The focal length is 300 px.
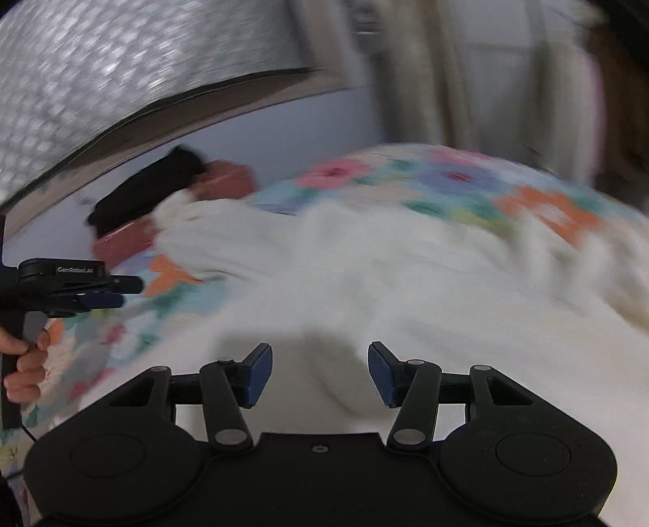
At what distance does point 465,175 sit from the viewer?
0.51 meters

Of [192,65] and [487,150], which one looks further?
[487,150]

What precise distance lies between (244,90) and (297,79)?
20.2 cm

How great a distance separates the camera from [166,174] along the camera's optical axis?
628mm

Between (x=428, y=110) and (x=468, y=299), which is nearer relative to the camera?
(x=468, y=299)

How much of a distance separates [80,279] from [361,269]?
11.27 inches

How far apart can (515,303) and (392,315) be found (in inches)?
4.83

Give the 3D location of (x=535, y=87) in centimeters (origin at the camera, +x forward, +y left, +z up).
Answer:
(63.3, -69.0, 62.5)

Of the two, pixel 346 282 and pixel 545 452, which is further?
pixel 346 282

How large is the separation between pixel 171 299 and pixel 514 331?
41.5 cm

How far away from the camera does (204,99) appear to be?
2.489 ft

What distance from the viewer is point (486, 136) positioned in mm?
1042

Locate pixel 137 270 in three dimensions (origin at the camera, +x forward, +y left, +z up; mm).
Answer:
(487, 333, 23)

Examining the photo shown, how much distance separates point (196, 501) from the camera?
3.9 cm

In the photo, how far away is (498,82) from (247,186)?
105.3 centimetres

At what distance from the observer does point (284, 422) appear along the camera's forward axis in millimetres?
218

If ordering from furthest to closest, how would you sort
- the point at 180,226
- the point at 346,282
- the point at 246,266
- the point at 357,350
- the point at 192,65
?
the point at 192,65 → the point at 180,226 → the point at 246,266 → the point at 346,282 → the point at 357,350

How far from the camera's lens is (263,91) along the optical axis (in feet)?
2.79

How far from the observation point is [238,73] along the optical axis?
27.69 inches

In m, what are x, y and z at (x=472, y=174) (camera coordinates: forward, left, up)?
(0.505, -0.292, 0.209)

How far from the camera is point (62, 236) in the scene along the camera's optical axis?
0.67 meters

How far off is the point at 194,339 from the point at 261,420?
14.0cm

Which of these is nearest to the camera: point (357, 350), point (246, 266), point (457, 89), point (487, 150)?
point (357, 350)
